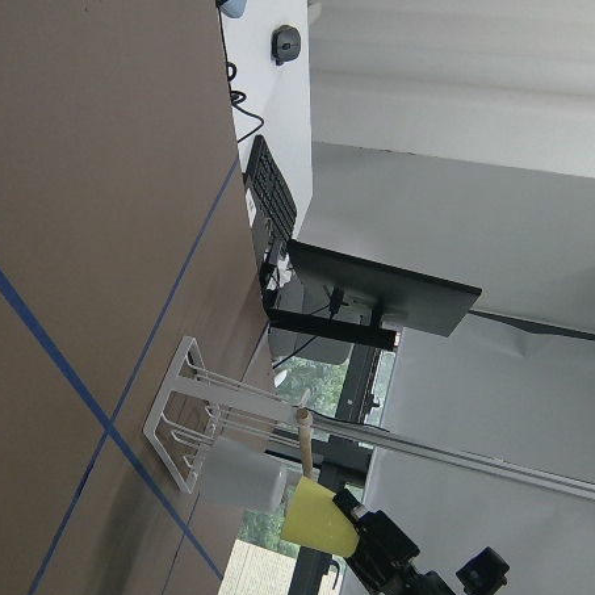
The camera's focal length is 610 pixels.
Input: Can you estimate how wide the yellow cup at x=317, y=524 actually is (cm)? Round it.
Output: 8 centimeters wide.
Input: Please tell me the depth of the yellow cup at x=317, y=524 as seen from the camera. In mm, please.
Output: I'd estimate 686 millimeters.
